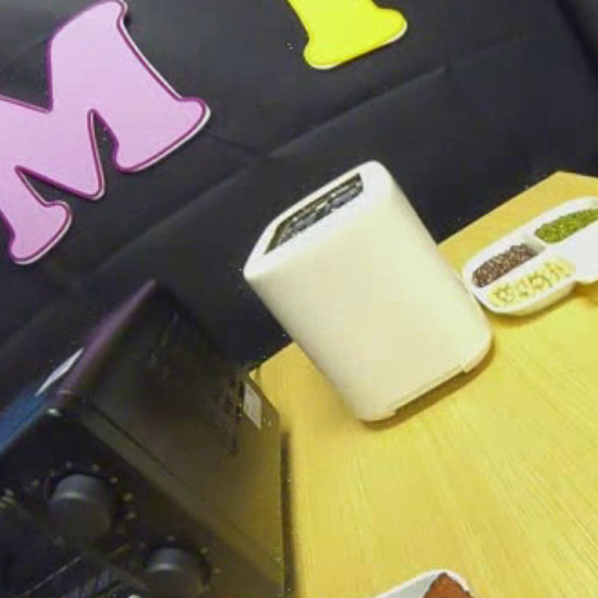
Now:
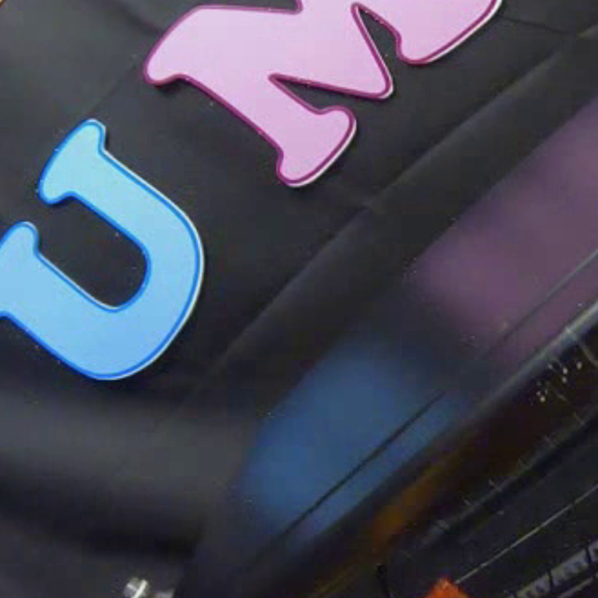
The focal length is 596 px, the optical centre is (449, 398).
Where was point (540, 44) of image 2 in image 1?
[232, 161]
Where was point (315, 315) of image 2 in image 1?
[15, 368]
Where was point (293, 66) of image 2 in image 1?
[34, 161]
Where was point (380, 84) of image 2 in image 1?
[95, 187]
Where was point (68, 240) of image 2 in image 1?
out of view
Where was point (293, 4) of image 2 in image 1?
[46, 103]
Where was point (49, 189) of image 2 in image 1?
out of view
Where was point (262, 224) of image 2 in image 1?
out of view
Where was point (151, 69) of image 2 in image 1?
out of view
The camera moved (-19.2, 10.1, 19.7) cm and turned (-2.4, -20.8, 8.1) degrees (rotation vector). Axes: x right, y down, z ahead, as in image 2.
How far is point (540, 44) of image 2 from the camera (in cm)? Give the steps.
Same point in image 1: (232, 161)
Lens distortion: too large to triangulate
Estimated depth ≈ 58.3 cm
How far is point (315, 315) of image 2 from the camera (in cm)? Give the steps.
Same point in image 1: (15, 368)
Lens distortion: too large to triangulate
Estimated depth ≈ 69.7 cm
